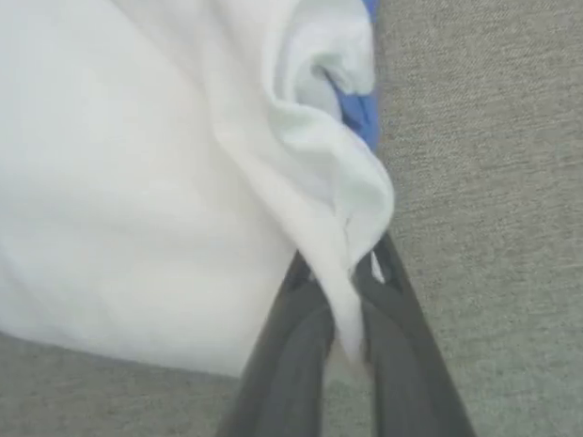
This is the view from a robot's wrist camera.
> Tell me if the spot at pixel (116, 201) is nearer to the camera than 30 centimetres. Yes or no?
yes
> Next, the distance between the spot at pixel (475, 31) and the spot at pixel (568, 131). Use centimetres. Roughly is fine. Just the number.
4
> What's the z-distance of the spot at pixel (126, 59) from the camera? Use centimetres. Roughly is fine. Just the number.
13
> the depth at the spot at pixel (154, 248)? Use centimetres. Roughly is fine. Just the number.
12
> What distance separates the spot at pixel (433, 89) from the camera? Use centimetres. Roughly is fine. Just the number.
13
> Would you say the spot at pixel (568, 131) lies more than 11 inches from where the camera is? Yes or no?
no
